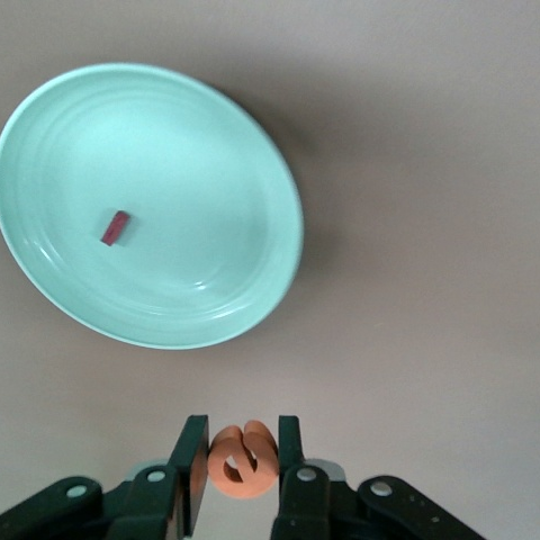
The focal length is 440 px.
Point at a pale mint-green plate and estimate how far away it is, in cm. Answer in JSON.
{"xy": [136, 140], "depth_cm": 26.9}
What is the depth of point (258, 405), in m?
0.394
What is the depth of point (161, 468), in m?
0.119
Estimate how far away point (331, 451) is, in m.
0.421
